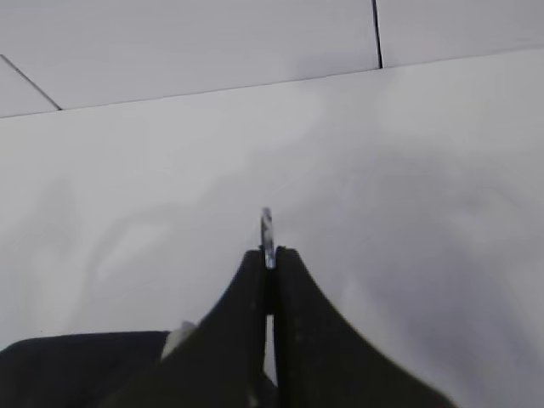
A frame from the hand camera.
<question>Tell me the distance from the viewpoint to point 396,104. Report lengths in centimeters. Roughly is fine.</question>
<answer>~39 cm</answer>
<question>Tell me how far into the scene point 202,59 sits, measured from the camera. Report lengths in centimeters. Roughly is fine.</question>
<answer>~43 cm</answer>
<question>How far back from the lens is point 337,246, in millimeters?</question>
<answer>~339 mm</answer>
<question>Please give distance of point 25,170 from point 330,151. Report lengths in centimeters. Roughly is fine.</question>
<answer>~37 cm</answer>
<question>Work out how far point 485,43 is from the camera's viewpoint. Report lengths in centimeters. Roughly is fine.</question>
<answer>~38 cm</answer>
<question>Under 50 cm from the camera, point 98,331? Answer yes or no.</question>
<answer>Yes</answer>
